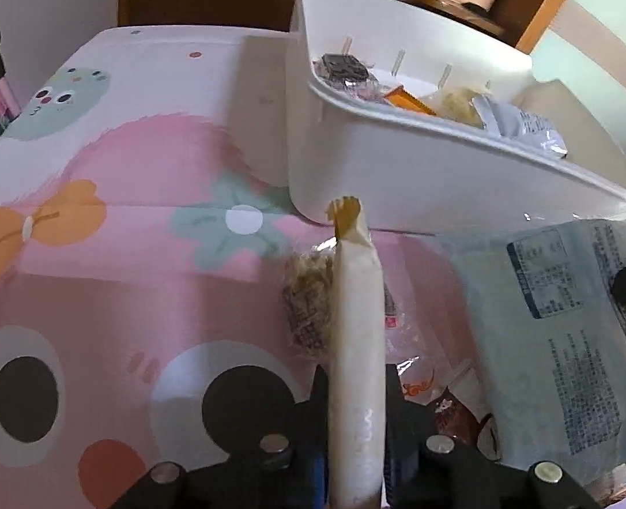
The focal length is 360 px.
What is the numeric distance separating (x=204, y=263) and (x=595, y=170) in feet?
1.198

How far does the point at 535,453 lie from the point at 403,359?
80 millimetres

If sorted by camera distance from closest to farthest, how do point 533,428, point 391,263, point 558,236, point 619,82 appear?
point 533,428, point 558,236, point 391,263, point 619,82

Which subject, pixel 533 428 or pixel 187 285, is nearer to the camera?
pixel 533 428

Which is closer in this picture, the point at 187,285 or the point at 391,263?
the point at 187,285

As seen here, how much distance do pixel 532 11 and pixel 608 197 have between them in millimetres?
739

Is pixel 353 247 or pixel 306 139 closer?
pixel 353 247

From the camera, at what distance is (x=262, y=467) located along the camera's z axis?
6.7 centimetres

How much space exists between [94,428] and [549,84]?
517 mm

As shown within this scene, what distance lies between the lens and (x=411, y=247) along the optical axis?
0.694 ft

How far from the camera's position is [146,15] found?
1087mm

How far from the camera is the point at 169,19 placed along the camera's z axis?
1.122 meters

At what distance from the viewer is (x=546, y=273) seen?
0.142 metres

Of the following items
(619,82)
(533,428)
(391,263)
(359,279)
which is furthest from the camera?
(619,82)

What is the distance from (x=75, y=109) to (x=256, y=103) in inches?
6.14

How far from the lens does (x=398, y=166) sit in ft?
0.525

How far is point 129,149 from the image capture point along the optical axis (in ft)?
0.692

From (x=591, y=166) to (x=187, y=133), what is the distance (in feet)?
1.228

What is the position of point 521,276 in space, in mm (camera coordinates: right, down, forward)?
(98, 9, 146)

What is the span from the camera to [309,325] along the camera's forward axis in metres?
0.157

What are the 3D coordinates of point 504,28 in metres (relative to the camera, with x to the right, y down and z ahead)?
(0.463, -0.596, 0.672)

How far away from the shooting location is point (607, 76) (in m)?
0.660

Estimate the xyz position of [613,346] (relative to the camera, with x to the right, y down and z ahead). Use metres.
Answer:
(0.138, 0.039, 0.116)
